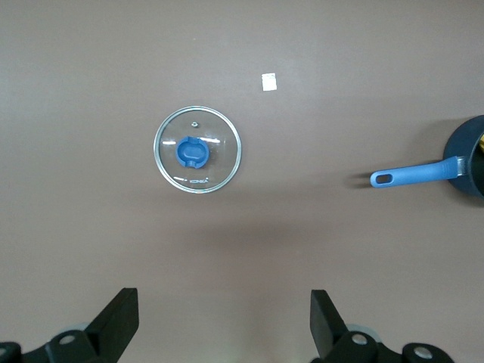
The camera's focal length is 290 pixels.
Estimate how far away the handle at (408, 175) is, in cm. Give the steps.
Actual size ≈ 16.5 cm
Edges: (370, 183), (465, 165)
Size in the image = sqrt((465 - 370)^2 + (183 - 165)^2) = 97 px
Distance = focal length * actual size / size in the image = 290 * 16.5 / 97 = 49.3 cm
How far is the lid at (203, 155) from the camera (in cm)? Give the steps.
Actual size ≈ 17.1 cm
Edges: (166, 118), (228, 180)
Size in the image = sqrt((228 - 166)^2 + (180 - 118)^2) = 88 px
Distance = focal length * actual size / size in the image = 290 * 17.1 / 88 = 56.4 cm
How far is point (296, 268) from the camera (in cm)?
61.9
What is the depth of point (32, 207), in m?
0.618
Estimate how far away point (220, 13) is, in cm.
53.0
